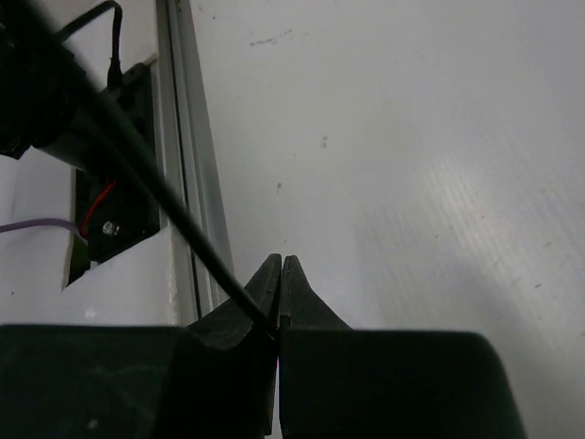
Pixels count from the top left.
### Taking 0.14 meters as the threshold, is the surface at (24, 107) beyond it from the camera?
yes

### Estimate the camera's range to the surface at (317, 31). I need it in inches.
10.9 inches

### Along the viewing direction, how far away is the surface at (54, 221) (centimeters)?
35.3 centimeters

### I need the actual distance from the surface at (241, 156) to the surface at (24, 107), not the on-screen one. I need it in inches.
5.5 inches

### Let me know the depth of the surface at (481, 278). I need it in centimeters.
16.6 centimeters

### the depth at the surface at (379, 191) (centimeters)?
20.6 centimeters

